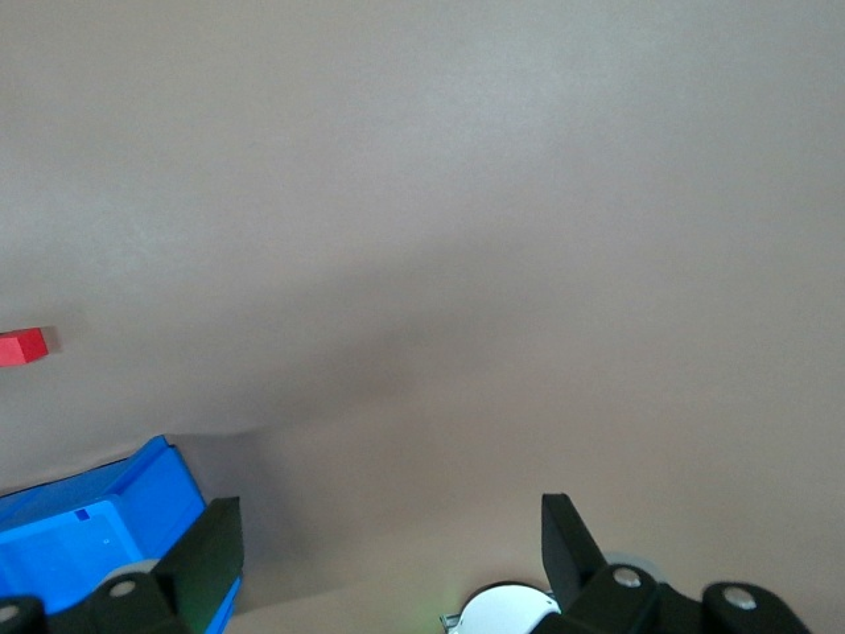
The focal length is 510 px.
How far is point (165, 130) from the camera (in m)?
0.553
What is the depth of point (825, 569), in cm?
67.3
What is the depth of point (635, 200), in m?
0.553
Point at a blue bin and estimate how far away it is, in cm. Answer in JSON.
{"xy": [107, 518], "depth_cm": 51.6}
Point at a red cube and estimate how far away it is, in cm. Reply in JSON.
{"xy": [21, 346], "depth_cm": 58.6}
